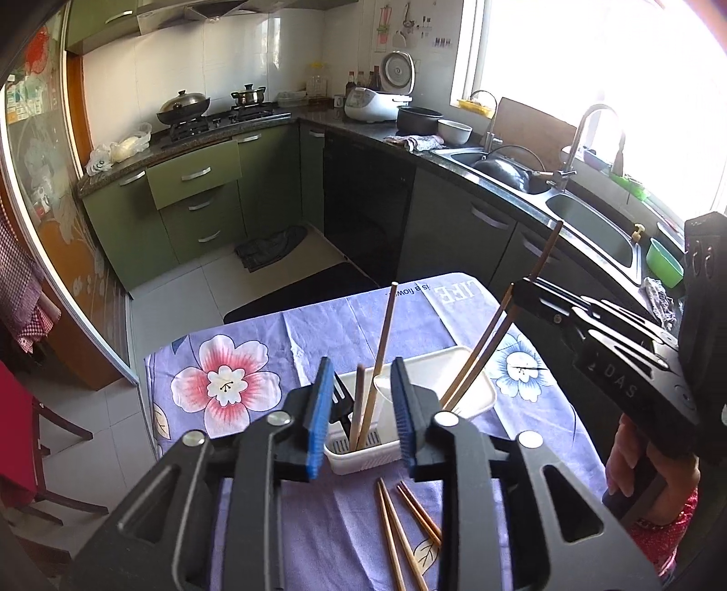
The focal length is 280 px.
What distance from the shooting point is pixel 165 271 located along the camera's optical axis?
4.633 ft

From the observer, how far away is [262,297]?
1.457 m

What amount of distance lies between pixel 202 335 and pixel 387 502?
0.372 metres

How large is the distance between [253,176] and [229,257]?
0.554 metres

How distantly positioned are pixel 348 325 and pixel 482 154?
100.9 cm

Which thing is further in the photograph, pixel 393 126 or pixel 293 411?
pixel 393 126

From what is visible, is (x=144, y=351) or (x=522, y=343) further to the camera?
(x=144, y=351)

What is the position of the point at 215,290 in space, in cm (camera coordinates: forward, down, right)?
(146.7, -4.7, -84.0)

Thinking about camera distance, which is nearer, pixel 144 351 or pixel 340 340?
pixel 340 340

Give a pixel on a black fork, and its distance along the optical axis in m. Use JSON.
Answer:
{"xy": [341, 400], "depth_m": 0.216}

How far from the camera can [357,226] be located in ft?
4.469

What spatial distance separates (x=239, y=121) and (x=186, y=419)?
1556 millimetres

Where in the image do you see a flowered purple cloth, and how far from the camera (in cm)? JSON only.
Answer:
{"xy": [227, 364], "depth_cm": 37.9}

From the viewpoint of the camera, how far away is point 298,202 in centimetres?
174.2

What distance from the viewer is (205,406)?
329 millimetres

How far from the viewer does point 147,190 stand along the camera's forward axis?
3.381ft

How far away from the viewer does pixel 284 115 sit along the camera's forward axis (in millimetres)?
1309

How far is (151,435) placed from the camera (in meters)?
0.856

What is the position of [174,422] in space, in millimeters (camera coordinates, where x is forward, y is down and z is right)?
(301, 174, -262)
